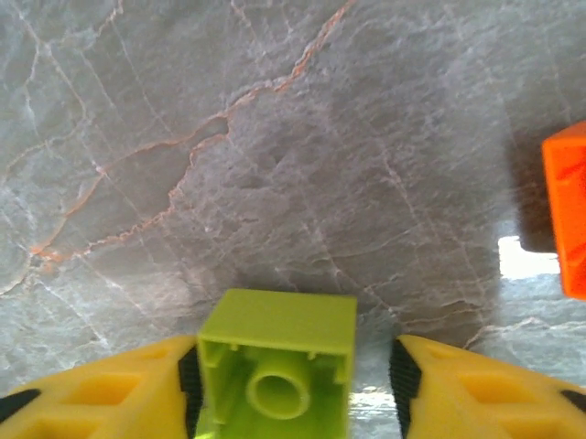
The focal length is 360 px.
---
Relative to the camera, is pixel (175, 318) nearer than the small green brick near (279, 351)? Nope.
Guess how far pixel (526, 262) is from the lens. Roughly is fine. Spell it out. Eight centimetres.
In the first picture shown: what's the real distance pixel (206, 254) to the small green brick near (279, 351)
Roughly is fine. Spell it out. Three centimetres.
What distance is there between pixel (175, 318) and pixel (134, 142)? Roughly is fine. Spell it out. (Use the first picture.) Five centimetres.
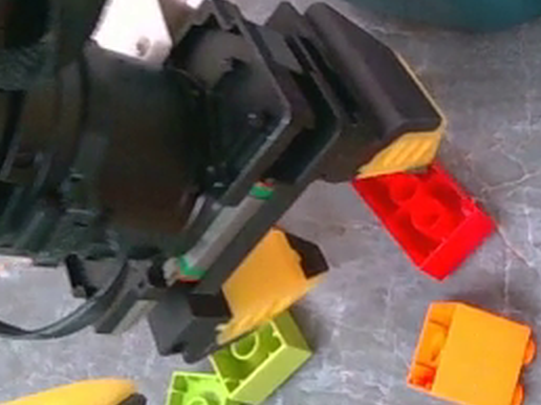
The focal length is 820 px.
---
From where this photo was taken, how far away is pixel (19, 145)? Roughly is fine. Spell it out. Twenty centimetres.
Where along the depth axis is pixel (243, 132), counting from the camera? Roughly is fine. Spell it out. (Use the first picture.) Eight centimetres.
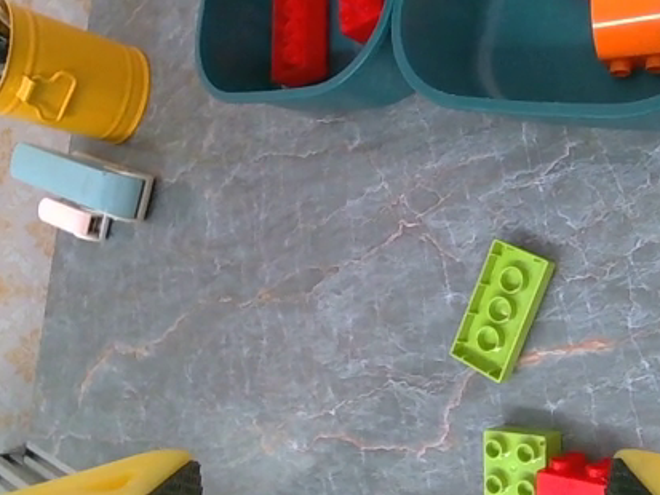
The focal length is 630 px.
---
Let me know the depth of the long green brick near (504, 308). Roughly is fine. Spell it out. Thirty centimetres.
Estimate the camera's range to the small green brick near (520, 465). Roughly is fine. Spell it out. Twenty-eight centimetres.
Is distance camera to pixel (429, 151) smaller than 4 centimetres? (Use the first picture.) Nope.
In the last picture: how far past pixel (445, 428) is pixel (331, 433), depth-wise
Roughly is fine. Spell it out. Five centimetres.
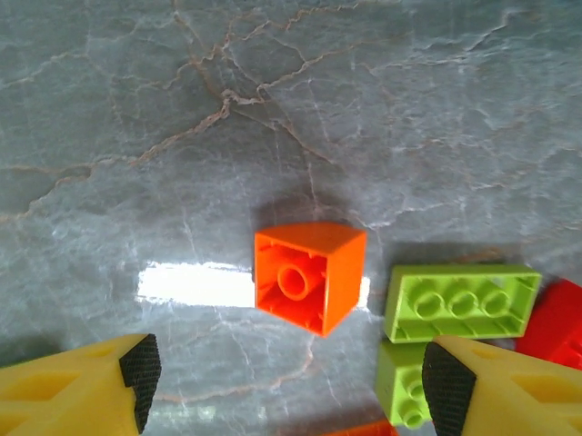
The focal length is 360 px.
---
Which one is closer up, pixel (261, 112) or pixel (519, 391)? Pixel (519, 391).
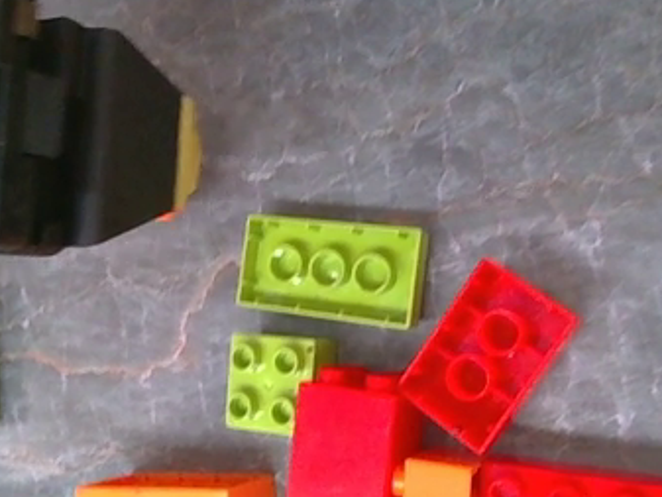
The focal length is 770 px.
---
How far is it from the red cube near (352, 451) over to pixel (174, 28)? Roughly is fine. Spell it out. Eighteen centimetres.
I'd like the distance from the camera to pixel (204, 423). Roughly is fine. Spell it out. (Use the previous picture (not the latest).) Seventeen centimetres.
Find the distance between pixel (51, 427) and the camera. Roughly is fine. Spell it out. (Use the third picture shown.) Sixty-three centimetres.
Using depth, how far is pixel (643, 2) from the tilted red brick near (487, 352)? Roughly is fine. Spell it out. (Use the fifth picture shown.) Twelve centimetres.
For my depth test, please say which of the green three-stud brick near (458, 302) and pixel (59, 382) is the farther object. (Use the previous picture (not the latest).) The green three-stud brick near (458, 302).
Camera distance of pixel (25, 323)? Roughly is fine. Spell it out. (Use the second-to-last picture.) Fourteen centimetres.
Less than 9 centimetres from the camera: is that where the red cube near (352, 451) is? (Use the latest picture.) Nope.
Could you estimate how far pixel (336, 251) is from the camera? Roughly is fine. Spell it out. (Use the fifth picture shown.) Twenty-six centimetres.
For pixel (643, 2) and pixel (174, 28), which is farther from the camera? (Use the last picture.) Pixel (174, 28).
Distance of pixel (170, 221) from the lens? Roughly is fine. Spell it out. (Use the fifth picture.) Thirty centimetres.
